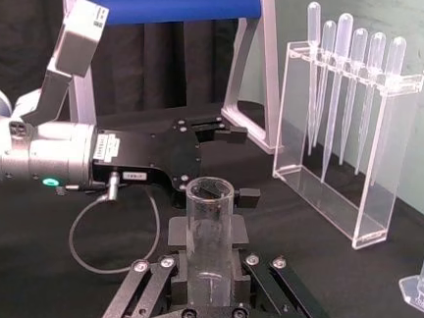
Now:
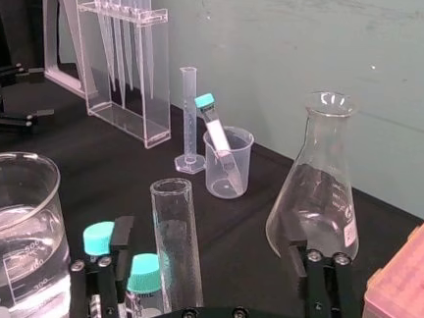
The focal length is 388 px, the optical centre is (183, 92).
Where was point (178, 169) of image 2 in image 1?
[407, 301]
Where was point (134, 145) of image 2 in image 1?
[337, 241]
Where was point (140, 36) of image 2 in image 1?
[380, 107]
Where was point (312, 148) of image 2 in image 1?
out of view
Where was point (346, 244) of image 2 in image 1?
out of view
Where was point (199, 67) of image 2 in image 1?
hidden
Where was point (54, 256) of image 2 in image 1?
out of view
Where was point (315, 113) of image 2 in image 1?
out of view
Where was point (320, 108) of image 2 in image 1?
out of view
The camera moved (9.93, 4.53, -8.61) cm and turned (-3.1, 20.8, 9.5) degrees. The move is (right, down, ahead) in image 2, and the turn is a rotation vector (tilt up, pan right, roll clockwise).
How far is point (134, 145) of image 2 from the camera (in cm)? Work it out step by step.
Same point in image 1: (337, 241)
Lens distortion: small
Corrected for the turn = (337, 241) rotated by (3.1, -20.8, -9.5) degrees = (206, 193)
Parallax in x = 206 − 134 = 72 px
Pixels from centre = 206 − 183 = 23 px
Depth = (focal length × move right − pixels from centre × move ahead) ÷ parallax = (388 × 9.93 − 23 × (-8.61)) ÷ 72 = (3852.84 − (-198.03)) ÷ 72 = 4050.87 ÷ 72 = 56.3 cm
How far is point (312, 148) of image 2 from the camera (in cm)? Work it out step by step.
Same point in image 1: out of view, so can't triangulate
Depth ≈ 33.0 cm
